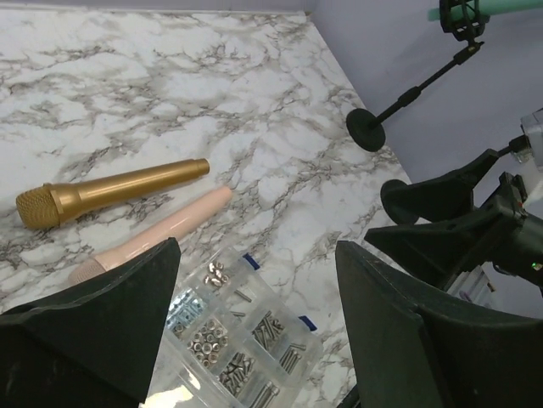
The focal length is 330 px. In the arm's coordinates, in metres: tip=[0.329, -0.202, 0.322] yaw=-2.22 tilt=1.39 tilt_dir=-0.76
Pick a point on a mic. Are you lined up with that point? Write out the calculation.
Mic: at (183, 221)
Going straight down, the gripper lands at: (136, 329)
Gap right in the picture ≈ 0.029 m
Gap up in the picture ≈ 0.132 m
Picture right, in the arm's axes = (cos(yaw), sin(yaw)) = (cos(-2.22), sin(-2.22)) = (-0.605, -0.797)
Picture up, in the arm's axes = (-sin(yaw), cos(yaw)) = (0.797, -0.605)
Move = gap right × picture right + gap up × picture up = 0.029 × (-0.605, -0.797) + 0.132 × (0.797, -0.605) = (0.088, -0.103) m
Goal = tip + move = (0.329, -0.202) + (0.088, -0.103) = (0.417, -0.305) m
Distance to move = √(0.088² + (-0.103)²) = 0.135 m
Lined up (within 0.02 m)? 0.135 ≥ 0.02, so no
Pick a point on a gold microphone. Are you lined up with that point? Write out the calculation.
Gold microphone: at (47, 206)
Going straight down, the gripper lands at: (136, 329)
Gap right in the picture ≈ -0.117 m
Gap up in the picture ≈ 0.108 m
Picture right, in the arm's axes = (cos(yaw), sin(yaw)) = (cos(-2.22), sin(-2.22)) = (-0.605, -0.797)
Picture up, in the arm's axes = (-sin(yaw), cos(yaw)) = (0.797, -0.605)
Move = gap right × picture right + gap up × picture up = -0.117 × (-0.605, -0.797) + 0.108 × (0.797, -0.605) = (0.157, 0.028) m
Goal = tip + move = (0.329, -0.202) + (0.157, 0.028) = (0.486, -0.174) m
Distance to move = √(0.157² + 0.028²) = 0.159 m
Lined up (within 0.02 m)? 0.159 ≥ 0.02, so no
